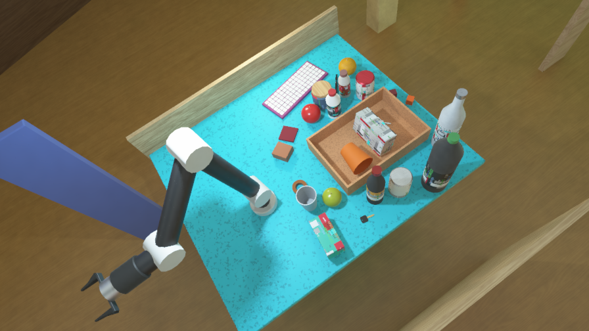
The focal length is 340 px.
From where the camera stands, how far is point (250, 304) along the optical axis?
1.139 metres

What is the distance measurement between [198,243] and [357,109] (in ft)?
2.653

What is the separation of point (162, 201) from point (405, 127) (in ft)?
5.113

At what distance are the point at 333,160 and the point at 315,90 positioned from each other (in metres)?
0.297

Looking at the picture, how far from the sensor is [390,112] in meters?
1.368

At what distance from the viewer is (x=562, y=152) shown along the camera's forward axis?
1.820 meters

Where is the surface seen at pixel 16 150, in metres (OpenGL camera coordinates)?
(-0.980, 0.055, -1.190)

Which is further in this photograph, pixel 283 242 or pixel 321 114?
pixel 321 114

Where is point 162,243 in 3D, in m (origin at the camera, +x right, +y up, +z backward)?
(-0.342, -0.204, -0.876)

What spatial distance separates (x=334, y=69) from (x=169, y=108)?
1.465m

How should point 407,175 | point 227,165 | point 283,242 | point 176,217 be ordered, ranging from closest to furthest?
1. point 176,217
2. point 227,165
3. point 407,175
4. point 283,242

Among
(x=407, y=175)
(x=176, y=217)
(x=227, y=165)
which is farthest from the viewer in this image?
(x=407, y=175)

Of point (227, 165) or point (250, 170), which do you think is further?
point (250, 170)

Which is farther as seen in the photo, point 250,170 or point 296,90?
point 296,90

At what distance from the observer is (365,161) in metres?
1.273

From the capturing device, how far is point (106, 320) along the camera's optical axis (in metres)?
1.867

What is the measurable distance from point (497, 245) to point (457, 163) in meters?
0.947

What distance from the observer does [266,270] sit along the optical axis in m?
1.179

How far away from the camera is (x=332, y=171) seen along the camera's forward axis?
1.238 meters

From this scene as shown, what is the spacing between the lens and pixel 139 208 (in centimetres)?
180.0

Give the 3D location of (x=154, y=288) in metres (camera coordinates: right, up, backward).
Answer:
(-0.789, -0.693, -1.897)

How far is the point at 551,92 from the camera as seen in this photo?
198.6 cm

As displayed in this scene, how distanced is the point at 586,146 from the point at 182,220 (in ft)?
6.880
